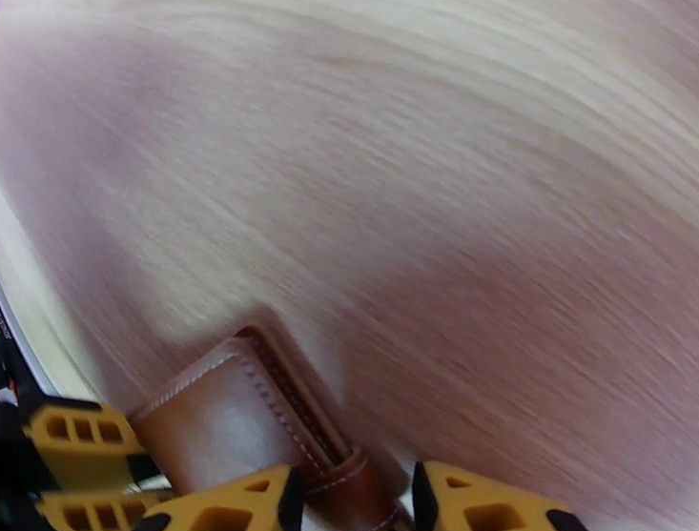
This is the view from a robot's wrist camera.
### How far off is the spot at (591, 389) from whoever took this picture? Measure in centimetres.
Looking through the camera, the spot at (591, 389) is about 7 cm away.

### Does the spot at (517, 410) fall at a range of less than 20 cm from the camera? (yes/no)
yes

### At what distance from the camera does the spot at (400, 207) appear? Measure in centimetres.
Looking through the camera, the spot at (400, 207) is about 8 cm away.

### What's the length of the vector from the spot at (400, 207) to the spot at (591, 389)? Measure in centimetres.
The 3D distance between the spot at (400, 207) and the spot at (591, 389) comes to 5 cm.

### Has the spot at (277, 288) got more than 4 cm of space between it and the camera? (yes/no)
yes

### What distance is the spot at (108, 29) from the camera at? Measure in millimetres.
The range from the camera to the spot at (108, 29) is 110 mm.

